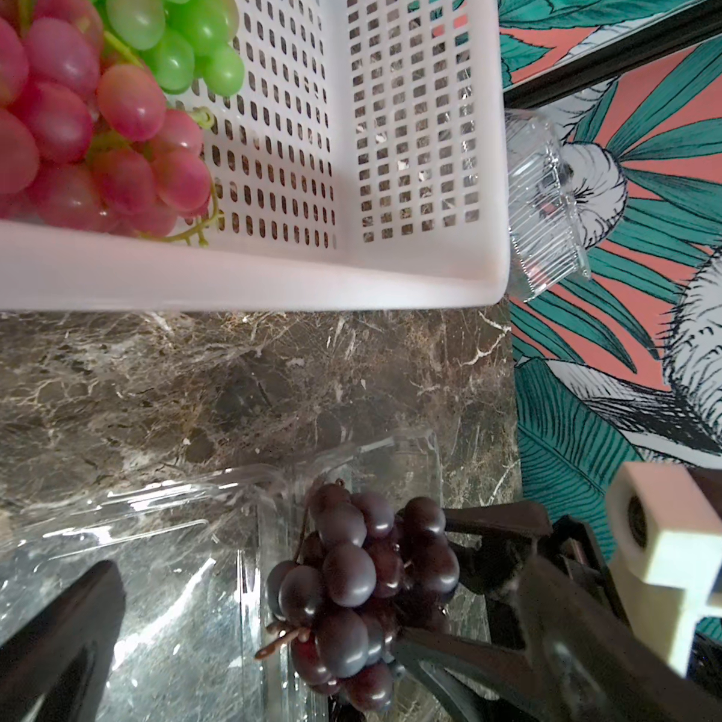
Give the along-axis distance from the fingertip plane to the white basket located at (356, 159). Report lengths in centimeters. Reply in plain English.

The gripper's remaining advance to be level with the white basket located at (356, 159) is 25.4 centimeters.

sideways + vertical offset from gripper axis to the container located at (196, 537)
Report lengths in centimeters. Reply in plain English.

In the gripper's frame, pointing the fingers straight at the container located at (196, 537) calls for a shift of 6.0 centimeters to the left and 8.3 centimeters down.

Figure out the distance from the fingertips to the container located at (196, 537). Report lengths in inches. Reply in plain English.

Straight-line range from the fingertips to the container located at (196, 537): 5.1 inches.

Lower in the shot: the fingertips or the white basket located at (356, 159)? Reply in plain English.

In the shot, the fingertips appear lower than the white basket located at (356, 159).

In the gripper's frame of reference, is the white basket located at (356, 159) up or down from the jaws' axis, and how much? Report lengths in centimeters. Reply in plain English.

The gripper's vertical error to the white basket located at (356, 159), expressed in its own frame, is 7.2 centimeters up.

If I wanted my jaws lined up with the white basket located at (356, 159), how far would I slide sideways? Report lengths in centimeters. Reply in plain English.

Centering the tool tip on the white basket located at (356, 159) calls for a sideways translation of 2.9 centimeters to the right.

